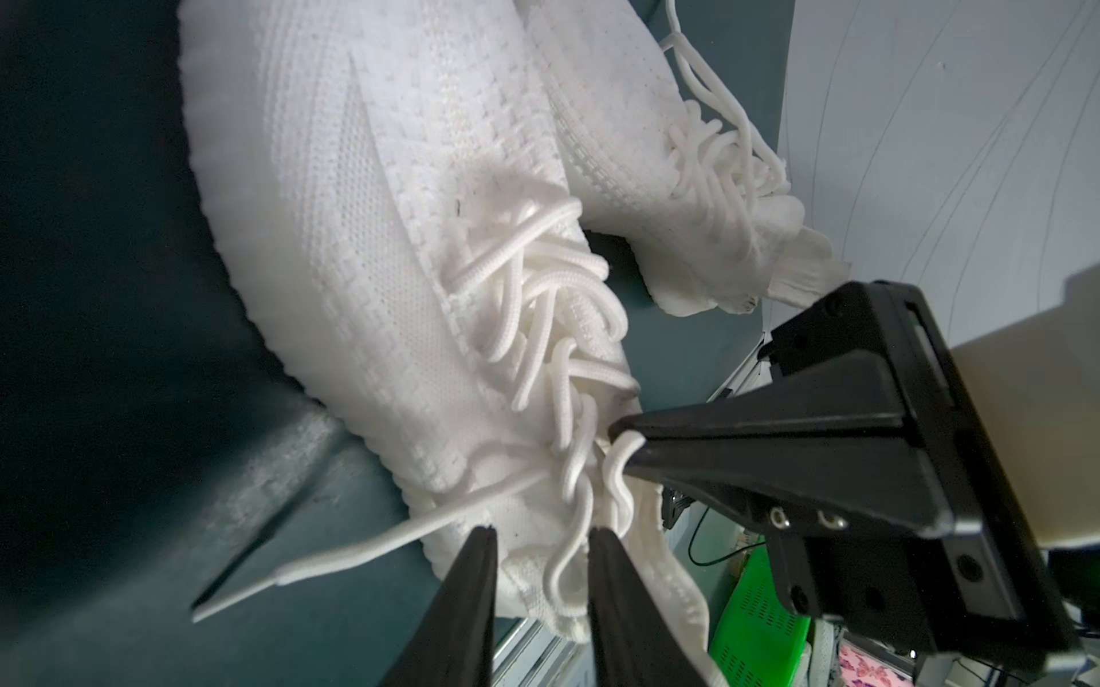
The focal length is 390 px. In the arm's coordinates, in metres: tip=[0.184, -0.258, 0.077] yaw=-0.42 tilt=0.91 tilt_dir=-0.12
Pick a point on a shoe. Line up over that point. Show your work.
Shoe: pixel (682, 187)
Going straight down, the gripper lands at: (480, 509)
Offset right in the image ≈ 0.113 m
Offset up in the image ≈ 0.090 m
Image right, in the arm's axes = (cos(yaw), sin(yaw)) = (cos(-0.42), sin(-0.42)) = (0.913, -0.408)
Image up, in the arm's axes = (-sin(yaw), cos(yaw)) = (0.408, 0.913)
Move = offset right × image right + offset up × image up = 0.113 × (0.913, -0.408) + 0.090 × (0.408, 0.913) = (0.140, 0.036) m
Target = tip + move = (0.184, -0.258) + (0.140, 0.036) = (0.324, -0.222) m
Distance to move = √(0.140² + 0.036²) = 0.145 m
Lined up to begin with (within 0.02 m)? 0.145 ≥ 0.02, so no
